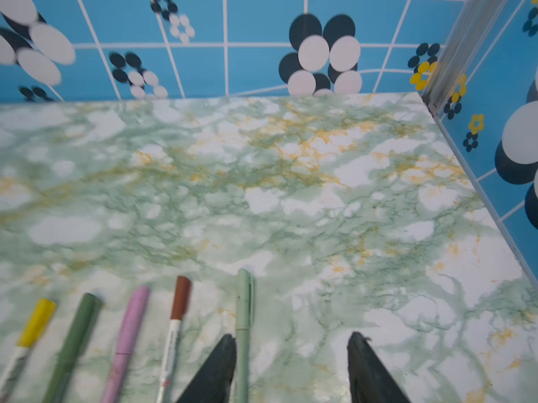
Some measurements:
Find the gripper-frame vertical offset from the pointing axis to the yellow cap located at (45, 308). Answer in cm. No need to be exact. 10 centimetres down
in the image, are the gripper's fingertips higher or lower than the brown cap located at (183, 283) lower
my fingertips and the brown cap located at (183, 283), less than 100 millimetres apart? no
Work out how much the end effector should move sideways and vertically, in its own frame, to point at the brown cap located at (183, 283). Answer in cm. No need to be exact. 11 centimetres to the left, 9 centimetres down
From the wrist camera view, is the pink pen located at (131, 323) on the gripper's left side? yes
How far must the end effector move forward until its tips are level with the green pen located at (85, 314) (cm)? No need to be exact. around 11 centimetres
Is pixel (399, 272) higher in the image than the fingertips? yes
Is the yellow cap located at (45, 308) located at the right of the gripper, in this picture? no
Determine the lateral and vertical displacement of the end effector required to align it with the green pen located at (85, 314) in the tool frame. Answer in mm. 200 millimetres to the left, 105 millimetres down
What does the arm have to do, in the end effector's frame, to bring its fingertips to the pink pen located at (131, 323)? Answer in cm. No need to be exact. 15 centimetres to the left, 11 centimetres down, 10 centimetres forward
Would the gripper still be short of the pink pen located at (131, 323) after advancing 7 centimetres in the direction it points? yes
